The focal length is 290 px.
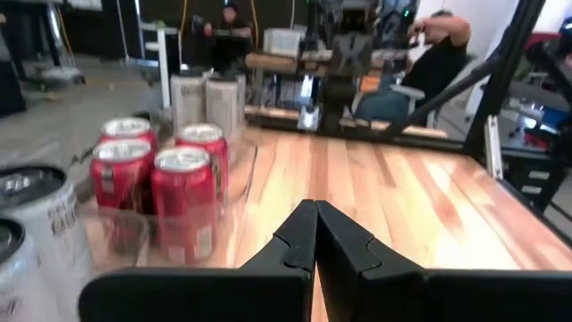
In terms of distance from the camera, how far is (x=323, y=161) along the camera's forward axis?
0.578 meters

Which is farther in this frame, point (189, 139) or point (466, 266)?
point (466, 266)

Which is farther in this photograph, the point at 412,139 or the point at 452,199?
the point at 412,139

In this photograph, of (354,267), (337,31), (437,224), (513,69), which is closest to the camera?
(354,267)

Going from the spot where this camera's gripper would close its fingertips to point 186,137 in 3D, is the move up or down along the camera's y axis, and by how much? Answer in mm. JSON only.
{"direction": "up", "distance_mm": 48}

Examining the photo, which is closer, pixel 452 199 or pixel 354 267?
pixel 354 267

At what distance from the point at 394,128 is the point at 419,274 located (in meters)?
0.723

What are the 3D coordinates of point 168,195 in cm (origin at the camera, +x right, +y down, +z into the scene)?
(-12.0, 3.2, 28.9)

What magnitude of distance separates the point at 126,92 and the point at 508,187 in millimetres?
3731

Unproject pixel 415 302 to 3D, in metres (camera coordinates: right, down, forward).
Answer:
(0.016, 0.018, 0.037)

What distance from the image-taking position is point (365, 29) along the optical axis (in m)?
0.467

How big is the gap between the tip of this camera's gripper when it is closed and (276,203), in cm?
33.3

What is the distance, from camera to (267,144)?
61.8cm

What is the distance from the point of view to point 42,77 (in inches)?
129.50

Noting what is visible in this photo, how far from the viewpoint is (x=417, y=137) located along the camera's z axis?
2.377 feet

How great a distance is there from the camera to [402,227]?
420mm

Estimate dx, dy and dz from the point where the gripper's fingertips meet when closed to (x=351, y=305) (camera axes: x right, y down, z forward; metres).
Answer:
(0.004, 0.012, -0.047)

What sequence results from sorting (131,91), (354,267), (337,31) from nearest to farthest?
(354,267), (337,31), (131,91)

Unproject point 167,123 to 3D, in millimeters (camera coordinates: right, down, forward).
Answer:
(-230, -76, 548)

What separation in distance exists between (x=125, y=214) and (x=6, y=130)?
9.275 ft

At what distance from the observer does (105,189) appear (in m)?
0.295

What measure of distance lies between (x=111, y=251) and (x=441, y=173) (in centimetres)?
57.8

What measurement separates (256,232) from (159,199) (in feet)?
0.440

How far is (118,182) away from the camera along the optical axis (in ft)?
0.954

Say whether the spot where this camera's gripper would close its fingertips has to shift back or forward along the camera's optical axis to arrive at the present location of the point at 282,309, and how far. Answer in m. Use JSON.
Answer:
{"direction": "back", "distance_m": 0.074}

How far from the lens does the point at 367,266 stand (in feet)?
0.199

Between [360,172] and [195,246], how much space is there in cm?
34.3
